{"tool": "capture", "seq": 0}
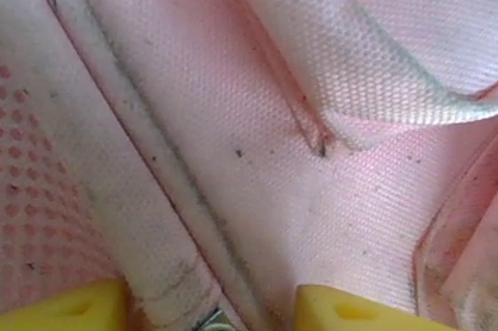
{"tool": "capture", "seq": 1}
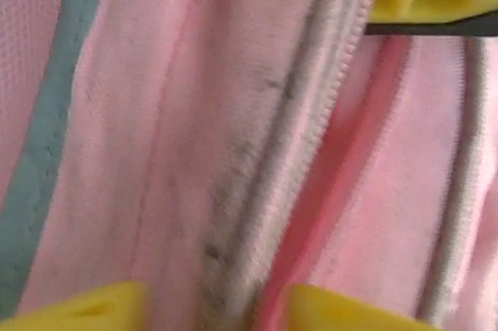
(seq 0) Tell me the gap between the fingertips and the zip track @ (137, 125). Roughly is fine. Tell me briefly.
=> approx 4 cm
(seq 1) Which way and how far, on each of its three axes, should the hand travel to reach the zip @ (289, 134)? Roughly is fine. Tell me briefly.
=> 1 cm to the right, 3 cm up and 1 cm forward.
